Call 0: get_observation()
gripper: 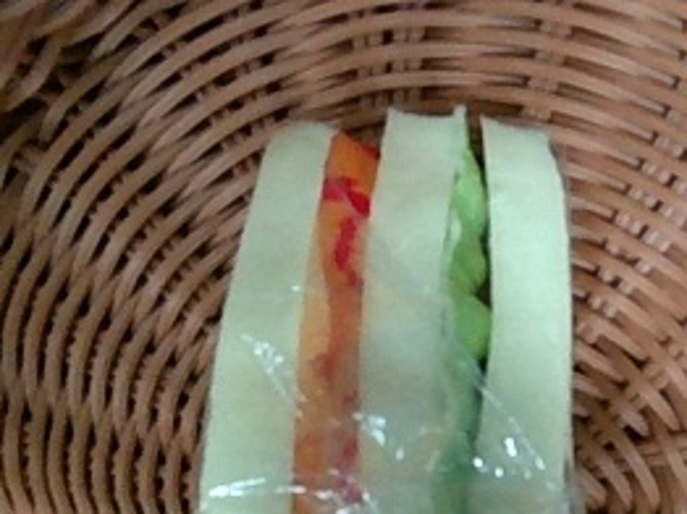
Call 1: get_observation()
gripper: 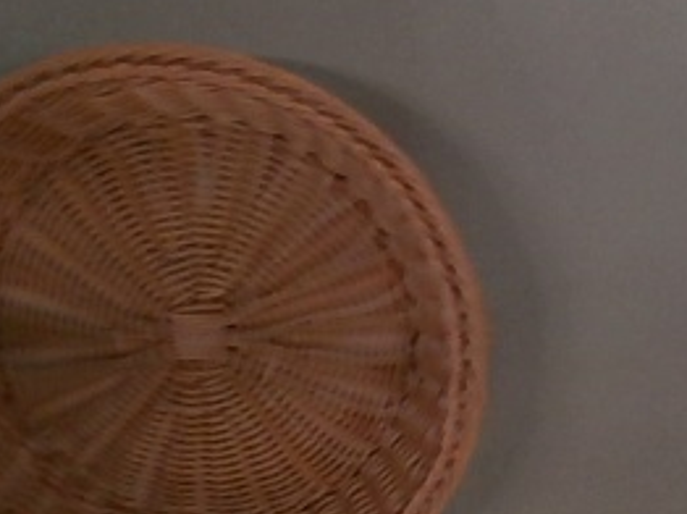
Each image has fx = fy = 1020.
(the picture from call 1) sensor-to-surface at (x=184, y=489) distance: 56.2 cm
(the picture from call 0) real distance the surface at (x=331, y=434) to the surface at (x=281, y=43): 7.5 cm
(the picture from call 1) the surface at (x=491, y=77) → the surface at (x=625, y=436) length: 20.5 cm
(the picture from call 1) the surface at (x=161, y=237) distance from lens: 54.0 cm
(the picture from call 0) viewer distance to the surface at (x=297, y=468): 13.7 cm
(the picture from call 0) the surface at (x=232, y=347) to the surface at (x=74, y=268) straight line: 6.9 cm
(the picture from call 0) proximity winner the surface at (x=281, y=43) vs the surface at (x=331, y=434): The surface at (x=331, y=434)
